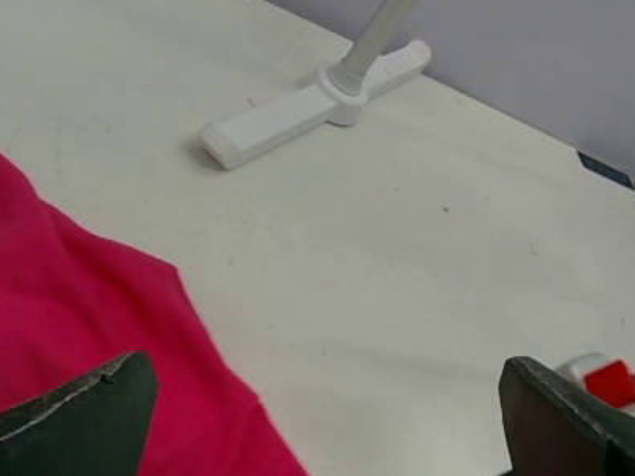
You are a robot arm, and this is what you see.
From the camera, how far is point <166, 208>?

About 444 mm.

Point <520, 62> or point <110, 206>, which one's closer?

I'd say point <110, 206>.

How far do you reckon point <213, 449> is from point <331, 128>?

It comes to 351 mm.

